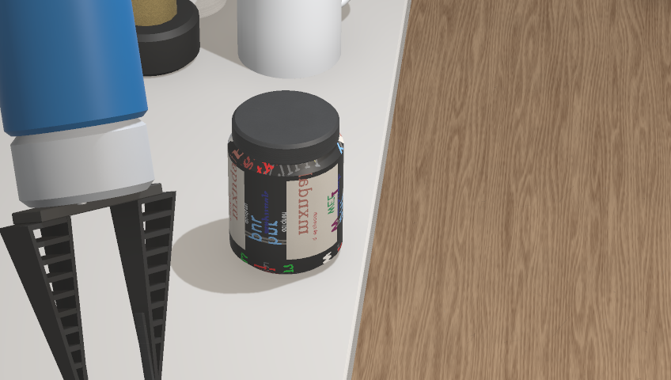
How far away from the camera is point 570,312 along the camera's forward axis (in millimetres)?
2389

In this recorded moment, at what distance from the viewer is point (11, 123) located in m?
1.121

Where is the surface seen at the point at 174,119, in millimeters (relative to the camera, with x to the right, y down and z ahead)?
(-113, -49, 1566)

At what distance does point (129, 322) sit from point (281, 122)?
15.5 cm

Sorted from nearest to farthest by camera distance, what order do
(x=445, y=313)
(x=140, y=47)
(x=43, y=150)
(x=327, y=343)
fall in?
(x=43, y=150) < (x=327, y=343) < (x=140, y=47) < (x=445, y=313)

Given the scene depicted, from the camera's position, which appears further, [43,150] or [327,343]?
[327,343]

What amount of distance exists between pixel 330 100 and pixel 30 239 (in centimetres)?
51.9

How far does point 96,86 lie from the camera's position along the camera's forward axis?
1108mm

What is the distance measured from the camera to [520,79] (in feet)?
9.136

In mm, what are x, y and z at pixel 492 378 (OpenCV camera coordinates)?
(161, 194, 2294)

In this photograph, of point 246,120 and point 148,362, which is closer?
point 148,362

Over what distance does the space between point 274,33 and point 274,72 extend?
1.27 inches

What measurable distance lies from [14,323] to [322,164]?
213 mm

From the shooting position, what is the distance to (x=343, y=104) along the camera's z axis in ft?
5.201

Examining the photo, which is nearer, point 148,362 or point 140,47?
point 148,362

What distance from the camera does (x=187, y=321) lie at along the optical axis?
4.512ft

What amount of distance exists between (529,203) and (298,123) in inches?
47.44

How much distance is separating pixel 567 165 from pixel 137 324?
150.4 cm

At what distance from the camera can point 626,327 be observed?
93.23 inches

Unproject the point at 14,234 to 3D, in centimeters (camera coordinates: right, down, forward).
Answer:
(-15.9, 2.2, 110.4)

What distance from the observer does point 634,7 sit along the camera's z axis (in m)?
2.939

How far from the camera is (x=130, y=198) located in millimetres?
1156

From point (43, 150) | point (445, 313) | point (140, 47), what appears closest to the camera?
point (43, 150)
